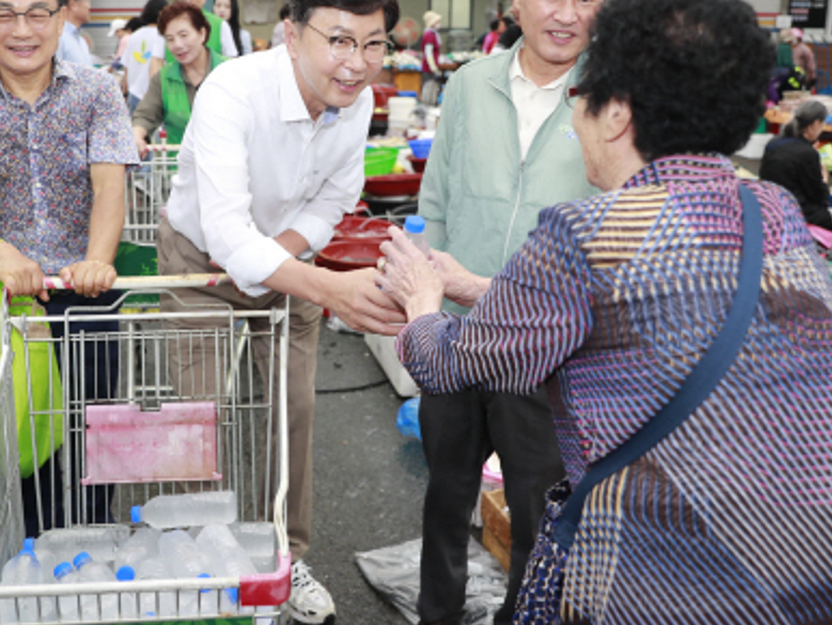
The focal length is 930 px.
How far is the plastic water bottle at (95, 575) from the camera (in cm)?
162.5
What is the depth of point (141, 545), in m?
2.213
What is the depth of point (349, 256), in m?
3.994
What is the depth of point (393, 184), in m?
6.609
